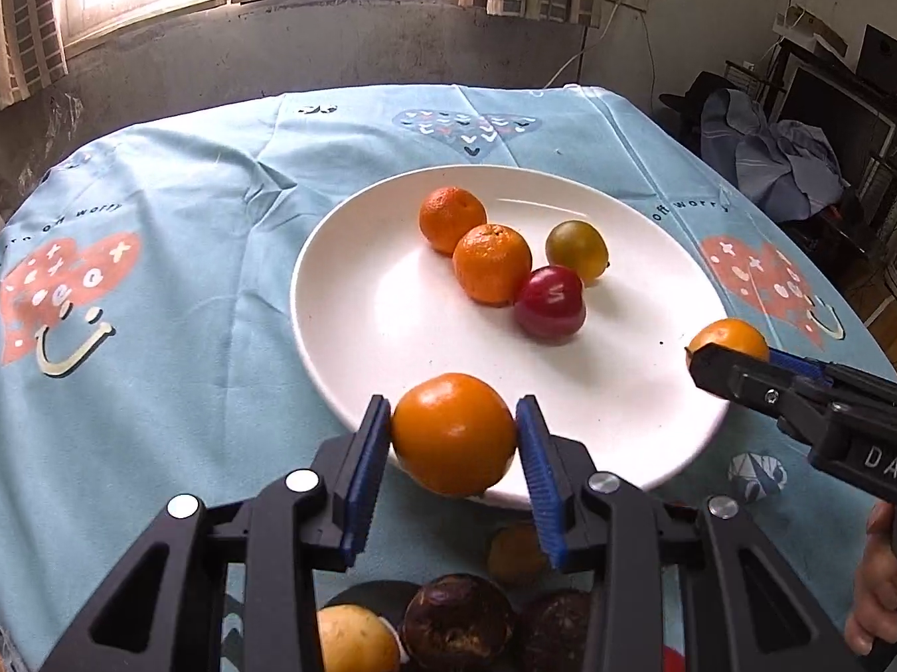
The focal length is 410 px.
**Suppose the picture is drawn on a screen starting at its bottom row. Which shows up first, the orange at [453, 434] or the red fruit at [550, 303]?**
the orange

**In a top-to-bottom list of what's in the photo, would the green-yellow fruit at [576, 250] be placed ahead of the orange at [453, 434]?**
yes

